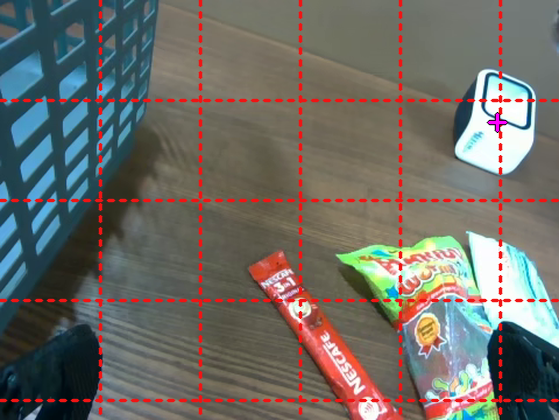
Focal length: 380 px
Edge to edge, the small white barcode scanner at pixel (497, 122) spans 4.3 inches.
